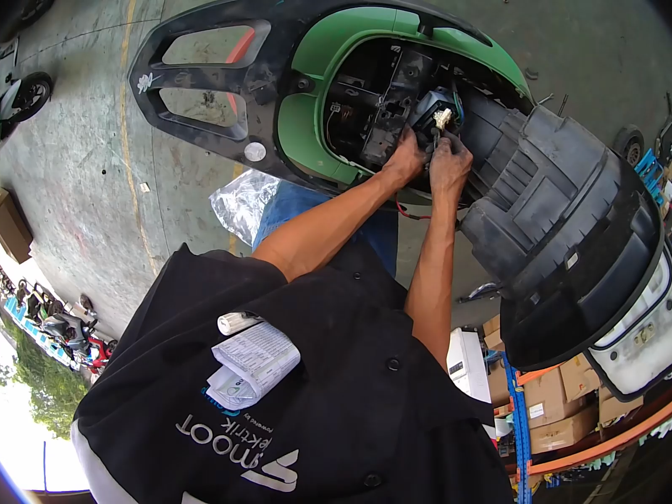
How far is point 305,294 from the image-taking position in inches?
8.85

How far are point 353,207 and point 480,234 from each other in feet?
0.658

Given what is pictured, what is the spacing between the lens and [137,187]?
1300 mm

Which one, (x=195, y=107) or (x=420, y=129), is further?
(x=195, y=107)

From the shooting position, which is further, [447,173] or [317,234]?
[447,173]

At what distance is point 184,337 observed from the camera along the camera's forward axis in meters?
0.144

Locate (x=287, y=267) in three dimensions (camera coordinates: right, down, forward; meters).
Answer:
(-0.057, 0.018, 0.298)

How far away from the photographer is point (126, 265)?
1973mm

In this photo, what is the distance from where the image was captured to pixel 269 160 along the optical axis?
1.150 ft

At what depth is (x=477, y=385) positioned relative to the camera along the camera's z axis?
7.292 feet

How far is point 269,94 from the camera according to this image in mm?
276

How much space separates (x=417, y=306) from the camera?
1.192 feet

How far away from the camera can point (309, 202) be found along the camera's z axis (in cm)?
48.2

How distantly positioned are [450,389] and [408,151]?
37.9 centimetres

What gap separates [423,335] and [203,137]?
42.5 cm

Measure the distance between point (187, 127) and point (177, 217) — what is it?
1.531m

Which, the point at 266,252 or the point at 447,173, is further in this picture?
the point at 447,173

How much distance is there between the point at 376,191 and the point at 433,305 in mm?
192

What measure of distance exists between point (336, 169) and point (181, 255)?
32.4 centimetres

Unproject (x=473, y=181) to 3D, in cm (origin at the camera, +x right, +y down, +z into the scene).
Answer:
(26.3, -13.4, 43.1)

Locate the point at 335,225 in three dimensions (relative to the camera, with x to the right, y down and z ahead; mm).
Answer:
(-1, -35, 342)

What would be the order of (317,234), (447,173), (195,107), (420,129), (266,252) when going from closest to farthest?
(266,252), (317,234), (447,173), (420,129), (195,107)

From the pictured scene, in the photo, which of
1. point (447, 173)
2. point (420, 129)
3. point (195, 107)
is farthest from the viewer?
point (195, 107)
